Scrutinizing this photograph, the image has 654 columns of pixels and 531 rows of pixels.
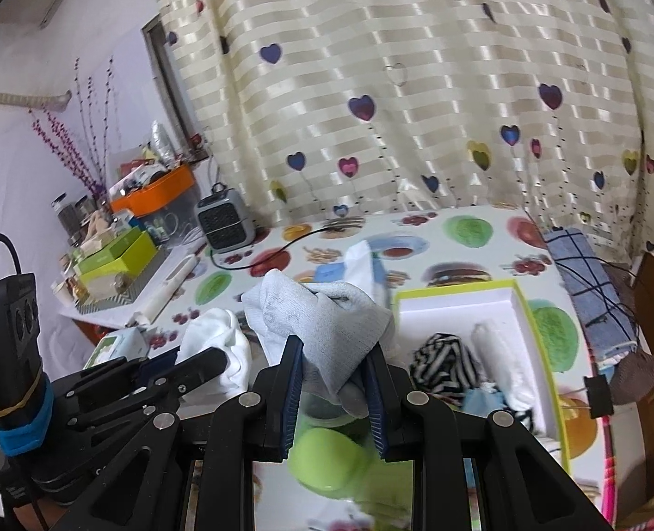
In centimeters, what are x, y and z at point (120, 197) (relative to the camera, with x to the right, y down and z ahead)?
(-64.2, -21.6, 69.7)

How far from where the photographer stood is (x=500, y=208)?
458 mm

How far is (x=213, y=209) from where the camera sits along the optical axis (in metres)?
0.567

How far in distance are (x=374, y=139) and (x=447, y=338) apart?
51.7cm

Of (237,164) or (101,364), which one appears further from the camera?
(237,164)

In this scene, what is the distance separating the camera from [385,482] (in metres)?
0.143

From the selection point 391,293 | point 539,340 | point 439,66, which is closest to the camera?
point 539,340

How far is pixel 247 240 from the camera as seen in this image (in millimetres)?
617

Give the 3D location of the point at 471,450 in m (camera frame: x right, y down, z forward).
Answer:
(0.040, 0.052, 0.060)

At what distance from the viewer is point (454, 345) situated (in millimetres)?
245

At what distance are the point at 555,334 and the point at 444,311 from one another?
14.5 centimetres

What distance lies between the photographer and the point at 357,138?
2.027 feet

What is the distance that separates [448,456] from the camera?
0.050m

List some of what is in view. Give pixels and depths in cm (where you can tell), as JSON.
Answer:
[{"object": "blue checked towel", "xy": [585, 295]}, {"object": "green-rimmed white box", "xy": [527, 316], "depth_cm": 24.4}, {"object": "black-and-white striped sock", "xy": [441, 365], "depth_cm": 23.3}, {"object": "rolled white sock", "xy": [497, 347], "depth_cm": 21.2}]

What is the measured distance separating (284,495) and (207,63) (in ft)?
2.536

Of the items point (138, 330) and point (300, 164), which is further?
point (300, 164)

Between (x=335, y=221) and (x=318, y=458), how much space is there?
0.490m

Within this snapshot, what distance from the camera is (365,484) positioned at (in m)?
0.148
